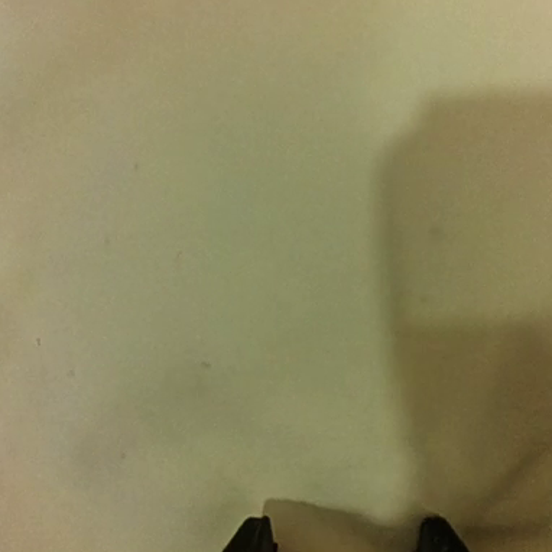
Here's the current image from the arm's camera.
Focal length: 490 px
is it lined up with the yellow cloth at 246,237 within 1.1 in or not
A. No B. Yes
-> A
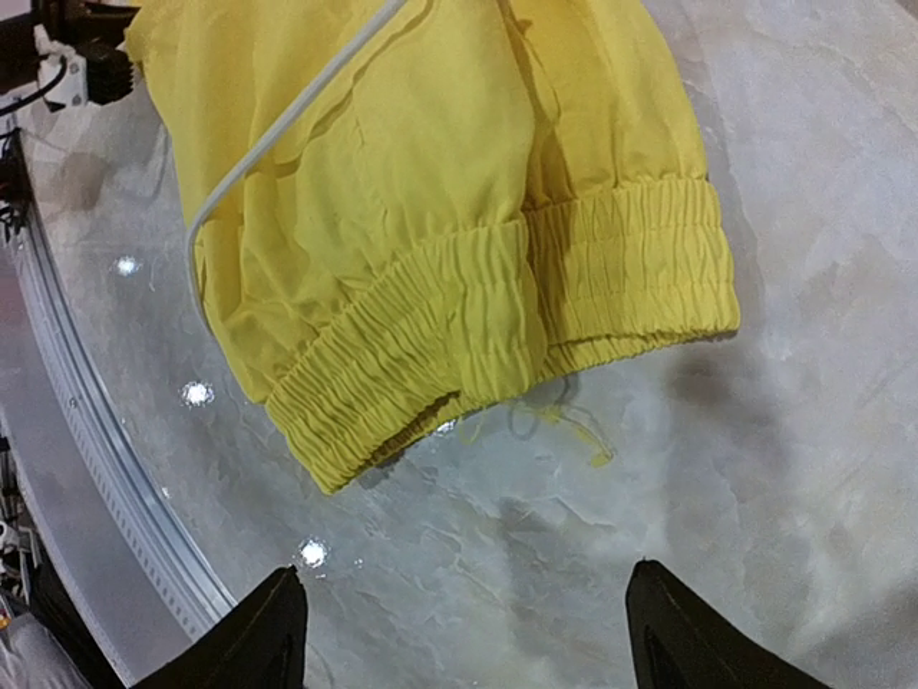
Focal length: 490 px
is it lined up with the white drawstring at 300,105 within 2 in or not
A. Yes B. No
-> B
